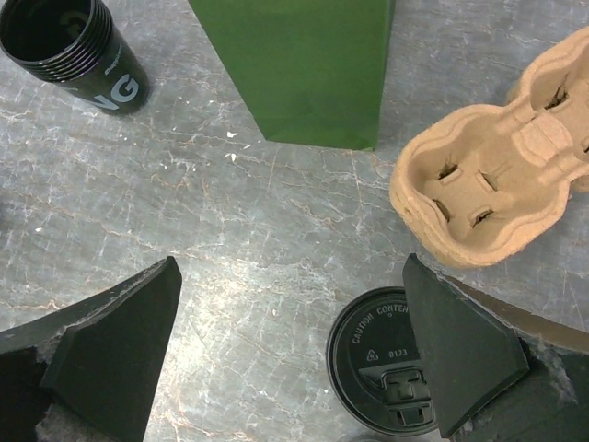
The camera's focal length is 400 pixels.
### Depth check: which is nearer the camera, pixel x=441, y=17 or pixel x=583, y=232?
pixel x=583, y=232

### Measure the straight-line distance from pixel x=330, y=203 to pixel x=495, y=400. Answer in inches. No need to be exact. Digits only.
12

### Pixel x=541, y=31 or pixel x=508, y=383: which one is farther away from the camera?
pixel x=541, y=31

### What's the range from the camera to pixel x=495, y=400 (inches)? No need to be exact. Digits only.
3

### Distance of pixel x=287, y=327 from the lens (inches)? No need to be exact. Digits only.
14

